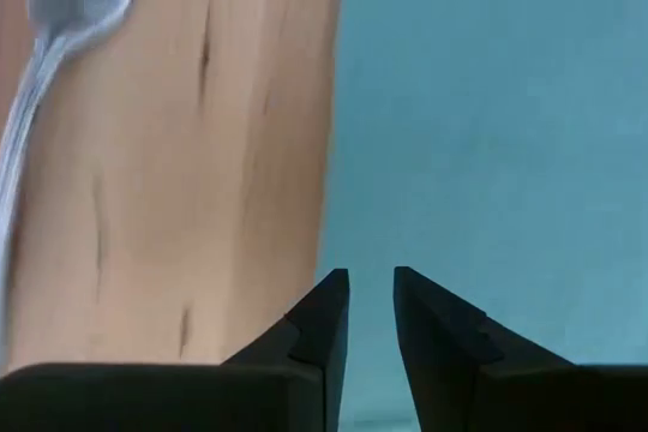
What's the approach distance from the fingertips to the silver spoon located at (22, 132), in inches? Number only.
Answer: 0.6
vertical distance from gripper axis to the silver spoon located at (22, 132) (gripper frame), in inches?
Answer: up 1.6
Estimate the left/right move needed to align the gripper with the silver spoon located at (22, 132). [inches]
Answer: left 4.0
